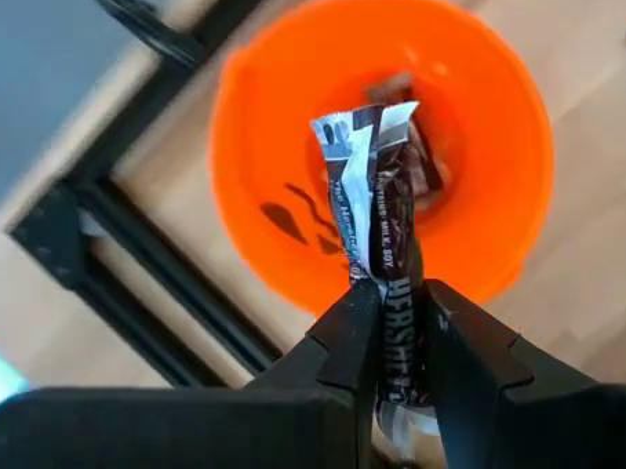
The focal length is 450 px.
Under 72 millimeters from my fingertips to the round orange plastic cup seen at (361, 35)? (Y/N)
N
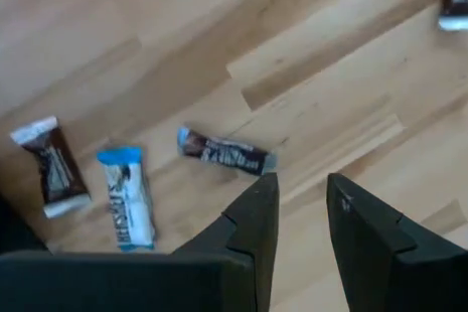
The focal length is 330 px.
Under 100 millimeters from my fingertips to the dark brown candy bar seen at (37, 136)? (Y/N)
N
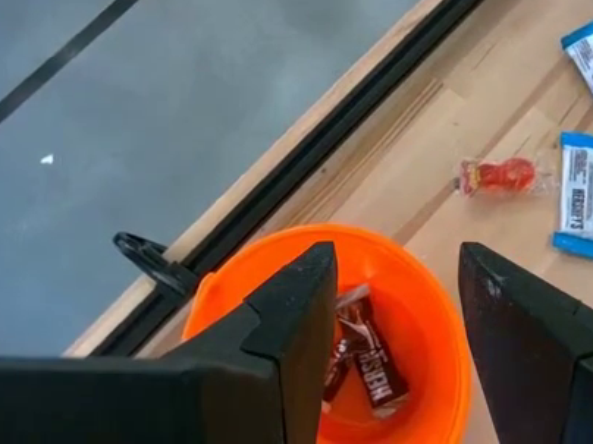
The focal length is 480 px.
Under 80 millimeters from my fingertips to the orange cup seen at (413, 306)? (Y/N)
N
